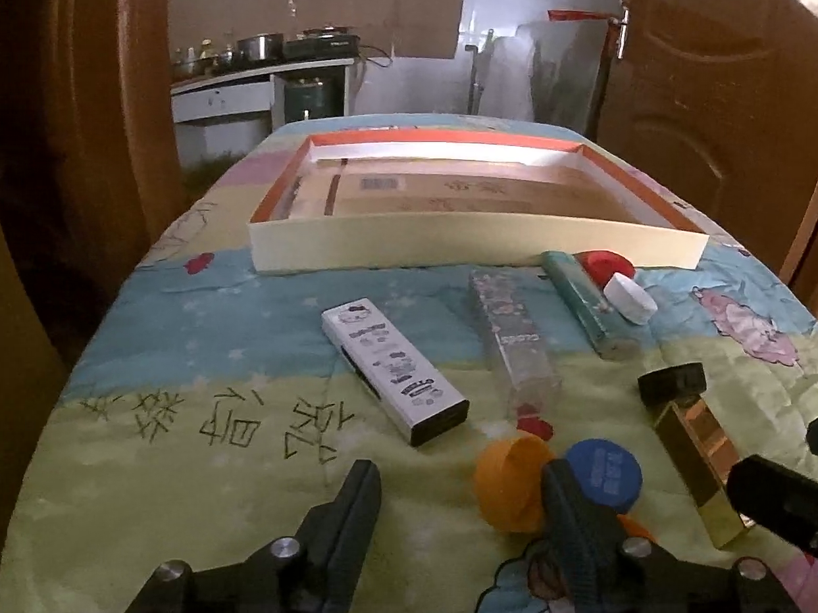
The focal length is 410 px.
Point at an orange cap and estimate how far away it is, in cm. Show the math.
Location: (509, 467)
Edges: (503, 531), (519, 437)
Size in pixels = √((519 − 503)² + (531 − 437)²) = 95 px
True size ≈ 2.8 cm
Distance = focal length × true size / size in pixels = 410 × 2.8 / 95 = 12.1 cm
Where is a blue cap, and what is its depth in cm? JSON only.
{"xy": [607, 473], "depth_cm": 12.2}
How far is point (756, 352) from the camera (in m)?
0.201
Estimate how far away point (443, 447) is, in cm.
14.0
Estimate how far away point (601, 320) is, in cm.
18.7
